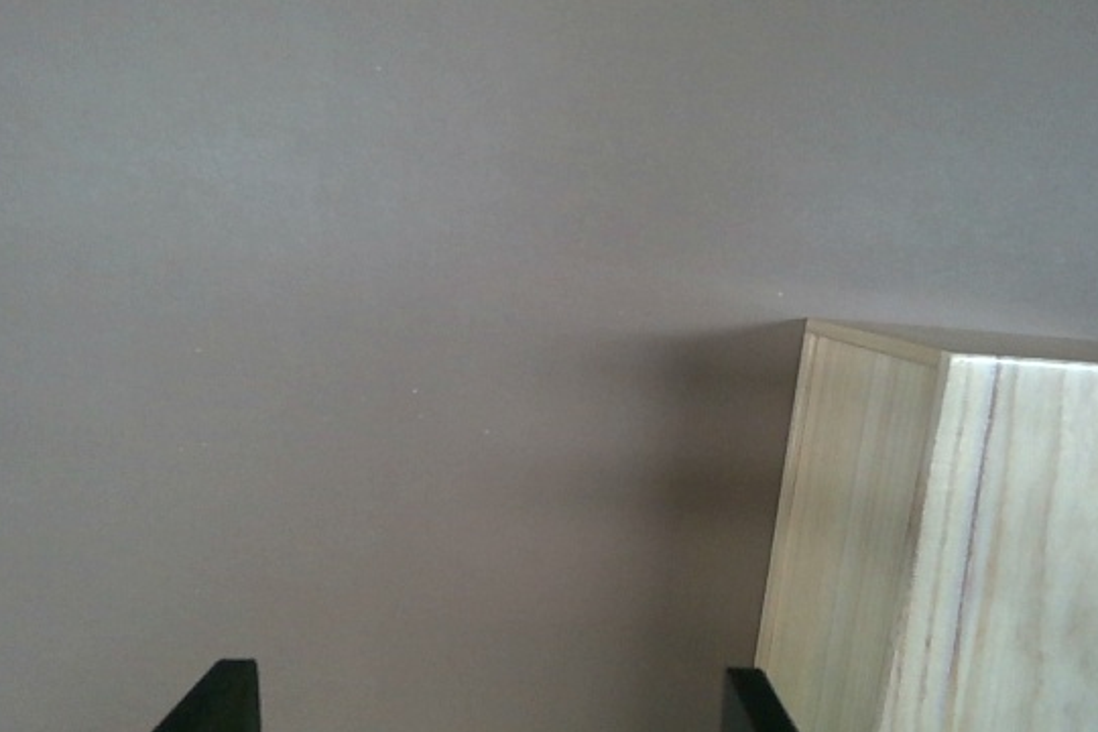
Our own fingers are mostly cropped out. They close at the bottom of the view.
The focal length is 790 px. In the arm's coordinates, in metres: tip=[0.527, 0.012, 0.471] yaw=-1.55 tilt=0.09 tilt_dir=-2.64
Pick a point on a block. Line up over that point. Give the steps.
Block: pixel (974, 619)
Spot straight below the gripper: (504, 396)
Error right in the image ≈ 0.275 m
Error up in the image ≈ -0.111 m
Image right, in the arm's axes = (cos(yaw), sin(yaw)) = (cos(-1.55), sin(-1.55)) = (0.021, -1.000)
Image up, in the arm's axes = (-sin(yaw), cos(yaw)) = (1.000, 0.021)
Move = error right × image right + error up × image up = 0.275 × (0.021, -1.000) + (-0.111) × (1.000, 0.021) = (-0.105, -0.277) m
Goal = tip + move = (0.527, 0.012) + (-0.105, -0.277) = (0.422, -0.265) m
Distance to move = √((-0.105)² + (-0.277)²) = 0.296 m
Lined up before moving (within 0.02 m)? 0.296 ≥ 0.02, so no
